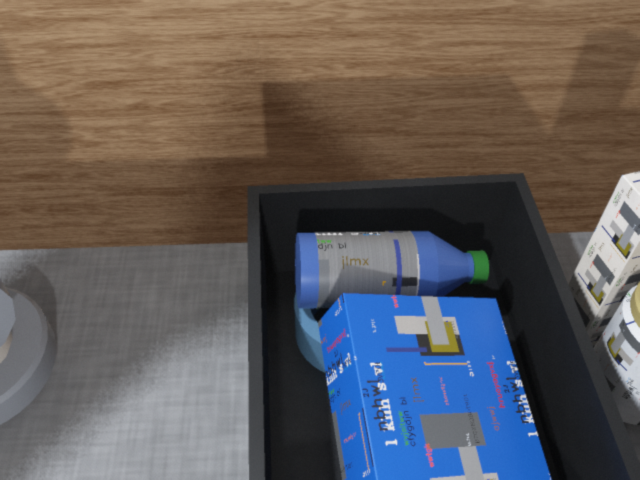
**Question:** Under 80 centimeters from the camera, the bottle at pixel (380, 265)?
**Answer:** yes

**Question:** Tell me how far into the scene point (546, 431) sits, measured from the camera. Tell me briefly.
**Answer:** Roughly 56.9 centimeters.

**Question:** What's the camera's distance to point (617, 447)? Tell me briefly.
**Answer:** 44.5 centimeters from the camera.

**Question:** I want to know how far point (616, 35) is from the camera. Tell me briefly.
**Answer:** I'd estimate 91.7 centimeters.

